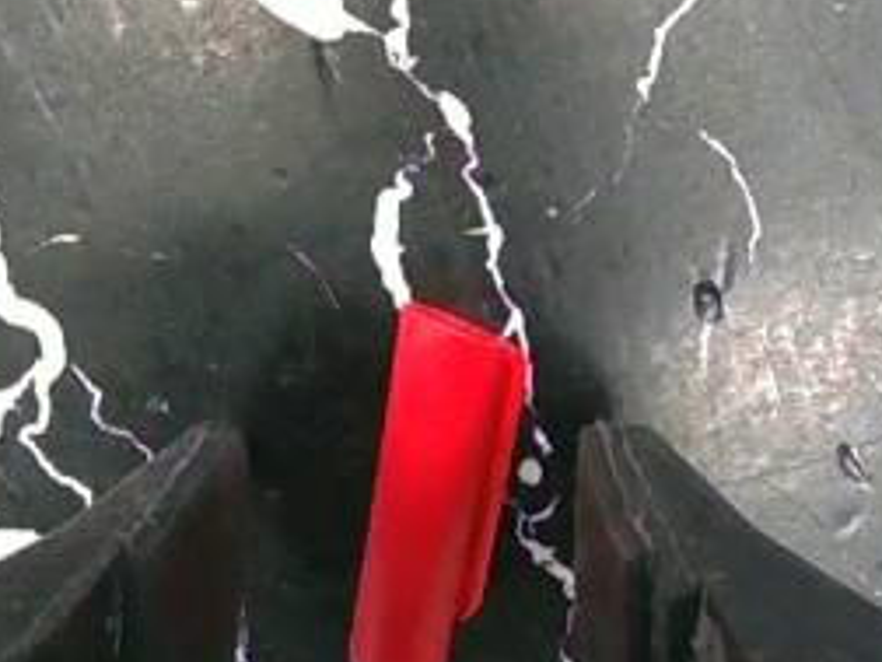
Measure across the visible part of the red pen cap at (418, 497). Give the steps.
Actual span ≈ 1.3 cm
Edges: (376, 491), (498, 510)
Span in pixels = sqrt((498 - 376)^2 + (510 - 491)^2) = 123 px
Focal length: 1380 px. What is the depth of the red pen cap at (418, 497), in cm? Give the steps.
Depth = focal length * actual span / span in pixels = 1380 * 1.3 / 123 = 14.6 cm
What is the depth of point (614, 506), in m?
0.118
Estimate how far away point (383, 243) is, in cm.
15.1
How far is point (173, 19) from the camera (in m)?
0.145
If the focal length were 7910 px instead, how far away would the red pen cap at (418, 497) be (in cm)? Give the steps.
Depth = focal length * actual span / span in pixels = 7910 * 1.3 / 123 = 83.6 cm
